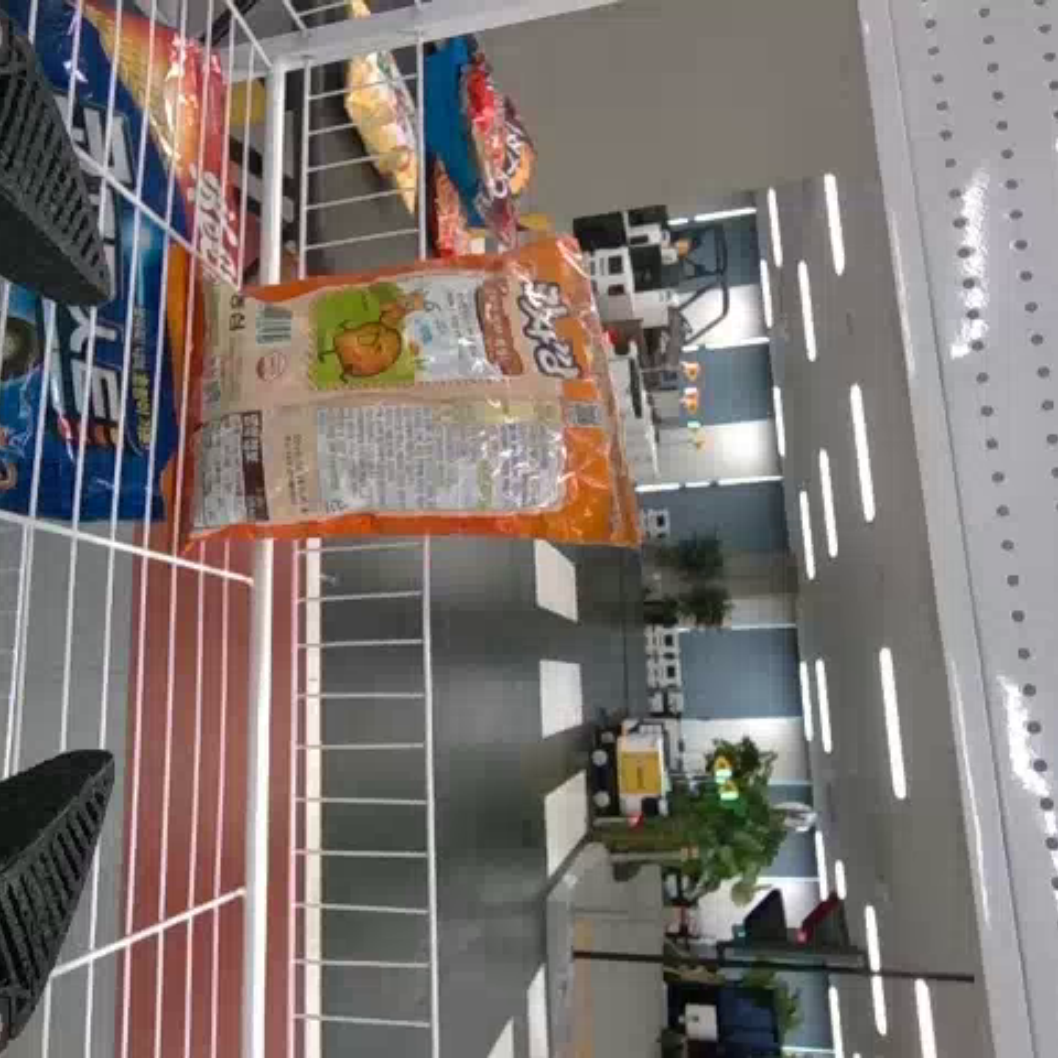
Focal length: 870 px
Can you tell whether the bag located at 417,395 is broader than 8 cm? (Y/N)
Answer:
Y
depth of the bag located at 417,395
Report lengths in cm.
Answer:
40.8
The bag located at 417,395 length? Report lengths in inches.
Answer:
8.0
